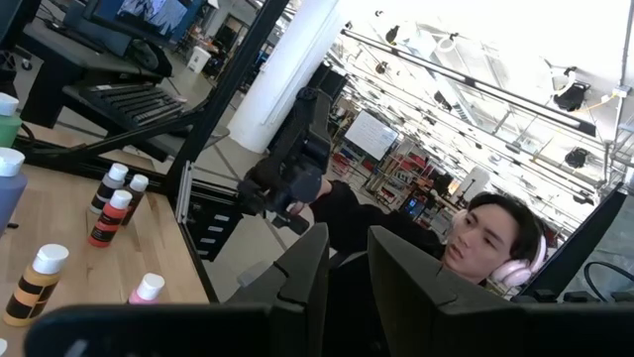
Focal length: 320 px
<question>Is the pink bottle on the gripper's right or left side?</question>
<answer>left</answer>
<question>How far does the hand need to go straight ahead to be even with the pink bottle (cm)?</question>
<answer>21.4</answer>
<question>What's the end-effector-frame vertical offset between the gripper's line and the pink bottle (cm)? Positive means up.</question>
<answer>-20.3</answer>
